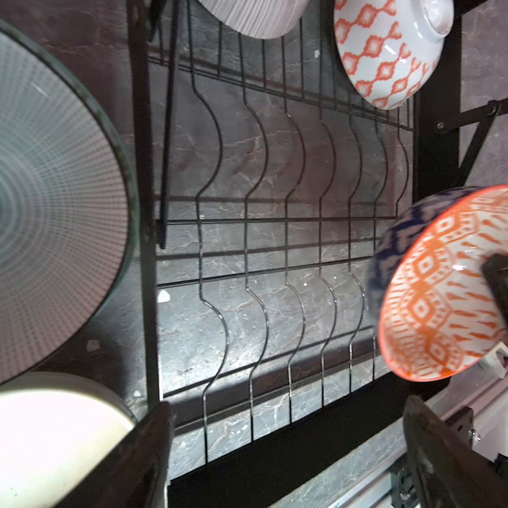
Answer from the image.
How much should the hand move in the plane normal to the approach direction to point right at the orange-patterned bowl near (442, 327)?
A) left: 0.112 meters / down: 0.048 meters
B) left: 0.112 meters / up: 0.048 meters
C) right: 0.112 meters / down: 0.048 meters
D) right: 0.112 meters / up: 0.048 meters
C
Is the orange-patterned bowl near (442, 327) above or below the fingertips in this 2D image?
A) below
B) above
B
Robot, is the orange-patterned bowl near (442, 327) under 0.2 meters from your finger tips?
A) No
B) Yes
B
